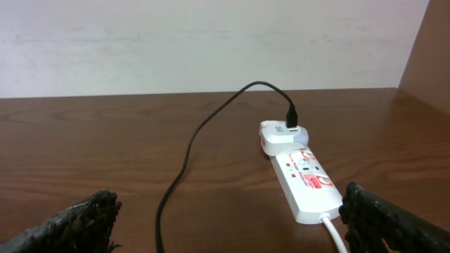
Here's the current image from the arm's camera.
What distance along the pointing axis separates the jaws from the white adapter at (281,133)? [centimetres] 23
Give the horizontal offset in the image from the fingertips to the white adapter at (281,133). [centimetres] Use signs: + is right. 9
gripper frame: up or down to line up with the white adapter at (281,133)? down
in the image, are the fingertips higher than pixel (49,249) yes
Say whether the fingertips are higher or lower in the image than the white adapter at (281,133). lower
